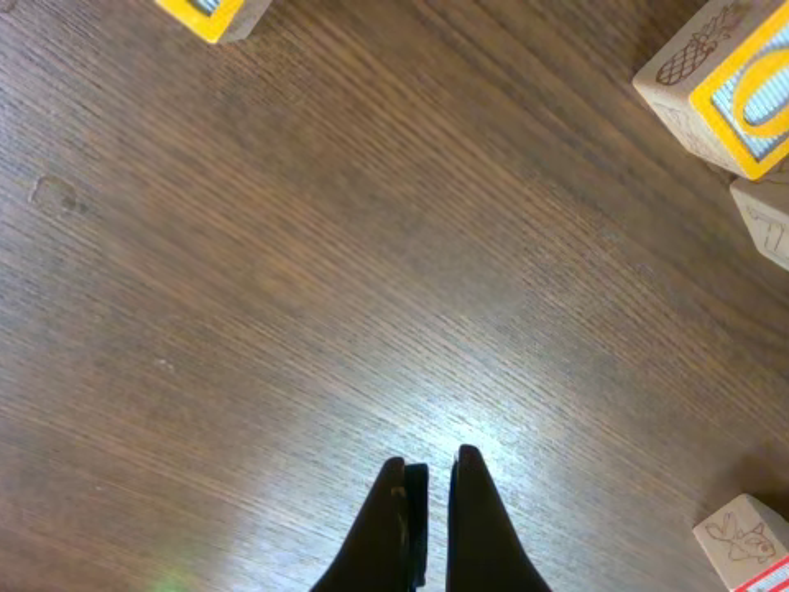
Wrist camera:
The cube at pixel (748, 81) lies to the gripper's right.
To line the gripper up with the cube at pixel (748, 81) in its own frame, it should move 7 cm right and 6 cm up.
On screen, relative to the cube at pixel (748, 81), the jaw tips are lower.
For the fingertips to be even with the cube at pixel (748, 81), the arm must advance 6 cm.
